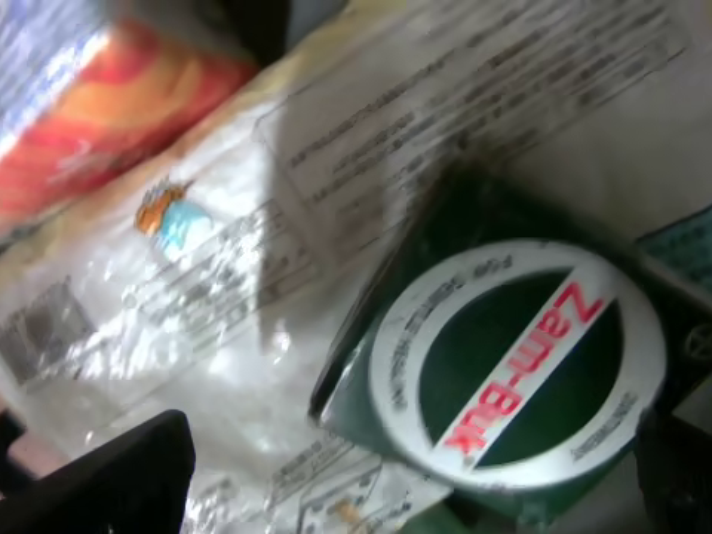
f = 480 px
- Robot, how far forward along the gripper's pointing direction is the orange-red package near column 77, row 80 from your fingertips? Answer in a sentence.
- For the fingertips to be even with the orange-red package near column 77, row 80, the arm must advance 0.6 inches.
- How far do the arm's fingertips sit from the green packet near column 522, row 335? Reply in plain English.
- Straight-line range from the fingertips to the green packet near column 522, row 335: 1.2 inches.
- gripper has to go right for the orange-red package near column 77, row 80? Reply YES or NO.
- NO
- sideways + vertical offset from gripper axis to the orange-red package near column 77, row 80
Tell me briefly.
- It's 2.2 inches left and 2.6 inches up.
